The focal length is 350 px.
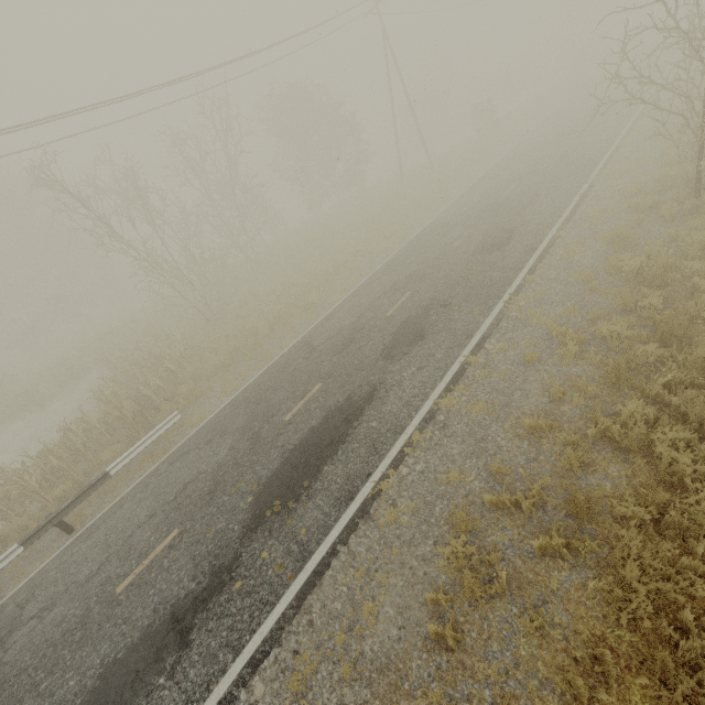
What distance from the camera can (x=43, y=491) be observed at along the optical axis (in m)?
11.6

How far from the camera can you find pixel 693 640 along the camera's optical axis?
3.87 m

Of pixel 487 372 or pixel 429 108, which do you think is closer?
pixel 487 372

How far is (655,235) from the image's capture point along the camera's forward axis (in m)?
10.1

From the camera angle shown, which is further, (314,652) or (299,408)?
(299,408)

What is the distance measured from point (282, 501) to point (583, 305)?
873cm

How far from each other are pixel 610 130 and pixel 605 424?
20.6m

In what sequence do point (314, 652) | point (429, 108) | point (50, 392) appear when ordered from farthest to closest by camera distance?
1. point (429, 108)
2. point (50, 392)
3. point (314, 652)

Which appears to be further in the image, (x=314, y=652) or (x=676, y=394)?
(x=676, y=394)

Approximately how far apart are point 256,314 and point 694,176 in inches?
683

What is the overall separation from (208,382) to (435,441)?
1049 cm

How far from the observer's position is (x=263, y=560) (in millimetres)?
6699

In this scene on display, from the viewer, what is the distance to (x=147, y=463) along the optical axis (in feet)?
38.6

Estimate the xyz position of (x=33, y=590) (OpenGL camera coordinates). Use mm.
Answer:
(-7895, -5904, -8727)

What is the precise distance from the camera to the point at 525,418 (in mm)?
7051

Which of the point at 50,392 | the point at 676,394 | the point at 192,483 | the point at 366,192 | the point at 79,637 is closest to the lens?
the point at 676,394

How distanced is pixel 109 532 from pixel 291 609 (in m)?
6.38

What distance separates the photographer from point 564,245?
1168cm

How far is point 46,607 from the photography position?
8016mm

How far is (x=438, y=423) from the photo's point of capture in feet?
25.7

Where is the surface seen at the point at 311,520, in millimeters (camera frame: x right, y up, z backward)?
(-819, -3332, -6992)

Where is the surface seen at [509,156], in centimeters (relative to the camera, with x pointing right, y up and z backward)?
(1032, 1285, -2317)
